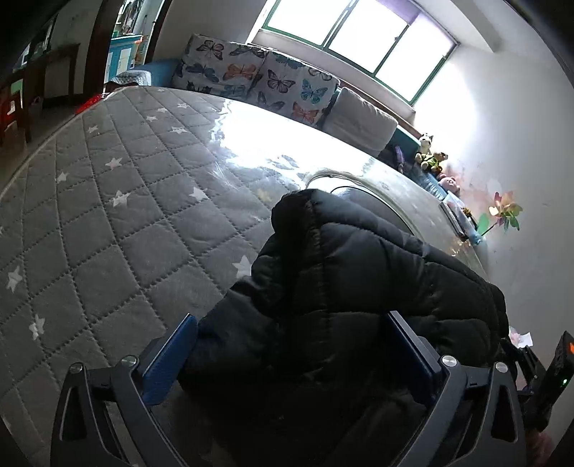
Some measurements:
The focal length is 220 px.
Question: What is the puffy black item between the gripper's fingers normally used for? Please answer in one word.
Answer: Warmth

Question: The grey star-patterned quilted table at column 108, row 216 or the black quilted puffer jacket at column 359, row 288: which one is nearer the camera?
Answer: the black quilted puffer jacket

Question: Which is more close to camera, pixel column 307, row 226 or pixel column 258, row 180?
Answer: pixel column 307, row 226

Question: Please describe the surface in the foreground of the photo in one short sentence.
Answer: It is a grey surface with a quilted pattern and small white stars.

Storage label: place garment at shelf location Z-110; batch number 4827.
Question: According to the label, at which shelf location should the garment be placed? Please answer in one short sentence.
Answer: The garment should be placed at shelf location Z-110.

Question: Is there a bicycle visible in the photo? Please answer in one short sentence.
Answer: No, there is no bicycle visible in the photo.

